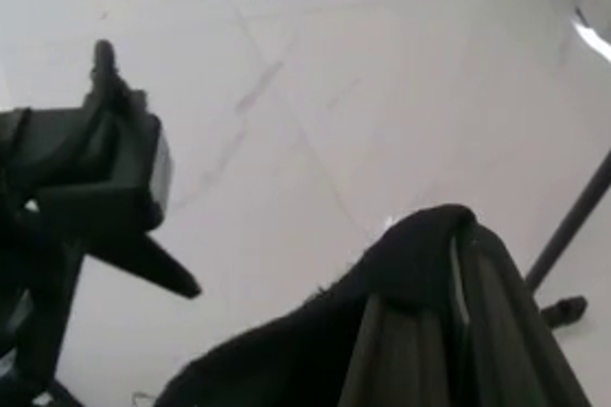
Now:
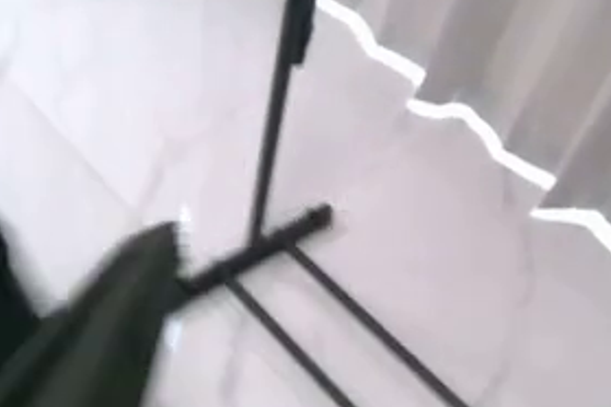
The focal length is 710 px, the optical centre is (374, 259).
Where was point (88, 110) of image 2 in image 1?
[348, 134]
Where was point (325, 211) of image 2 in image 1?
[579, 304]
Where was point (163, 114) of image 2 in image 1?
[421, 152]
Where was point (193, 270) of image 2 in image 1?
hidden
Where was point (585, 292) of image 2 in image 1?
out of view
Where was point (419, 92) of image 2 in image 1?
out of view
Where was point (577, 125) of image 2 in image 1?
out of view
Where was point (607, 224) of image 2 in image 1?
out of view
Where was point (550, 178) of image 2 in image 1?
out of view
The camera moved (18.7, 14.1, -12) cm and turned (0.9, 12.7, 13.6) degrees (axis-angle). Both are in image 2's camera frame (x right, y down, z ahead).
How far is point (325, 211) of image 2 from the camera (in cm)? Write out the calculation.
Match in image 1: (579, 304)
Lens distortion: small
Without the rotation = (579, 304) rotated by (-0.9, -12.7, -13.6) degrees = (424, 284)
Disparity in x = 424 − 325 = 99 px
Pixels from centre = 424 − 374 = 50 px
Depth = (focal length × move right − pixels from centre × move ahead) / disparity = (710 × 18.7 − 50 × (-12)) / 99 = (13277 − (-600)) / 99 = 13877 / 99 = 140.2 cm
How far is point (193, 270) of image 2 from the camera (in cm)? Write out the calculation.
Match in image 1: hidden, so can't triangulate
Depth ≈ 128.5 cm
